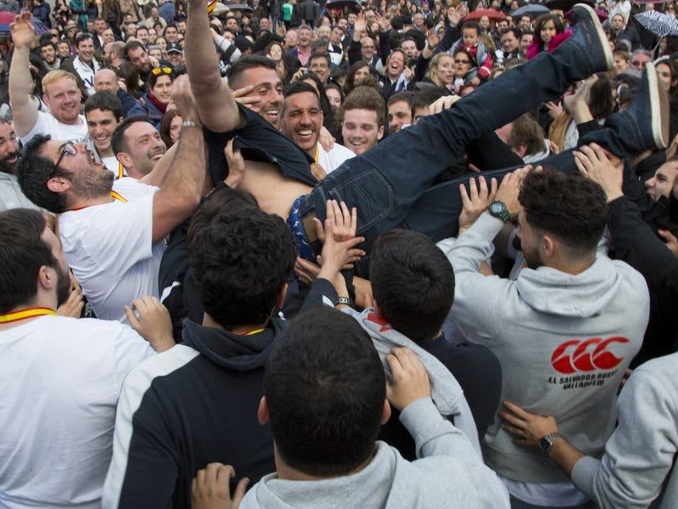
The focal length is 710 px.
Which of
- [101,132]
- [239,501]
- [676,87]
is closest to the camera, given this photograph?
[239,501]

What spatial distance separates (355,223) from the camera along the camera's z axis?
8.26 ft

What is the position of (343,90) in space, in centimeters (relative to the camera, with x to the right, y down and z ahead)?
(5, -170, 734)

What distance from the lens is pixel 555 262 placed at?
7.34 ft

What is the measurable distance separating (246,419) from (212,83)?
1416mm

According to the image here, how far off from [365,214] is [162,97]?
4091 mm

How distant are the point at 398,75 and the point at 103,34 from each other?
8027 mm

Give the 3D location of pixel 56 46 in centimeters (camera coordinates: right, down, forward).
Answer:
(-415, -306, 1019)

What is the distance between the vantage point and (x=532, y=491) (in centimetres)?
242

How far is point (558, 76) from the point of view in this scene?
9.95 ft

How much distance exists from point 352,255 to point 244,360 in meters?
0.85

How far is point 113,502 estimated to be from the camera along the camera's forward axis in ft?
5.24

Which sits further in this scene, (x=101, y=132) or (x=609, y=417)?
(x=101, y=132)

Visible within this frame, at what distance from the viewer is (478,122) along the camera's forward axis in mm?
2997

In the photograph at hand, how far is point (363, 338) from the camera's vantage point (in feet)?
4.62

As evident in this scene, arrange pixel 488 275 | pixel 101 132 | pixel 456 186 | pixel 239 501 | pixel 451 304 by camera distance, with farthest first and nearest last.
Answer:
1. pixel 101 132
2. pixel 456 186
3. pixel 488 275
4. pixel 451 304
5. pixel 239 501

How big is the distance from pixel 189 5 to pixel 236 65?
1.00 meters

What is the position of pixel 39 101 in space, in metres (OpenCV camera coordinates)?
(-2.66, -1.36, 6.15)

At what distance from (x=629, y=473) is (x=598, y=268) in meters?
0.60

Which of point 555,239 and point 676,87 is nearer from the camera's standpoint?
point 555,239

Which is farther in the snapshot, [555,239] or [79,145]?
[79,145]

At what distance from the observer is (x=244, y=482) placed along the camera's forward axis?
1679mm

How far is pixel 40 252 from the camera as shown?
1952mm
